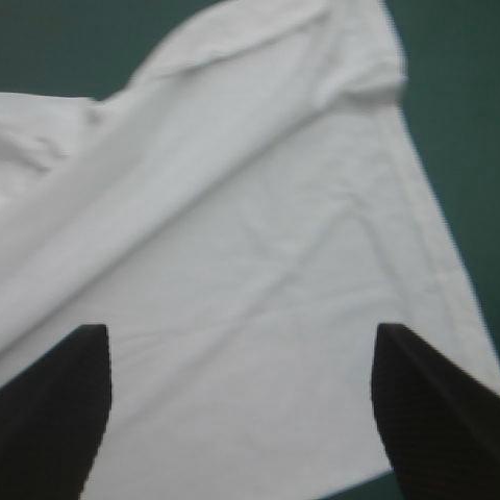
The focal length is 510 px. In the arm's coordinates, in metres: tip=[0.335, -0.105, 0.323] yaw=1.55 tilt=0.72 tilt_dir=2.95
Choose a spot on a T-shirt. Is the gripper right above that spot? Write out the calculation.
T-shirt: pixel (254, 229)
Where the gripper would land: (194, 392)
Offset right in the picture ~ 0.047 m
Offset up in the picture ~ 0.118 m
Picture right, in the arm's axes = (cos(yaw), sin(yaw)) = (cos(1.55), sin(1.55)) = (0.021, 1.000)
Picture up, in the arm's axes = (-sin(yaw), cos(yaw)) = (-1.000, 0.021)
Move = offset right * picture right + offset up * picture up = 0.047 * (0.021, 1.000) + 0.118 * (-1.000, 0.021) = (-0.117, 0.049) m
Target = tip + move = (0.335, -0.105) + (-0.117, 0.049) = (0.218, -0.056) m
Length of the move = sqrt((-0.117)**2 + 0.049**2) = 0.127 m
Lined up (within 0.02 m)? 0.127 >= 0.02, so no
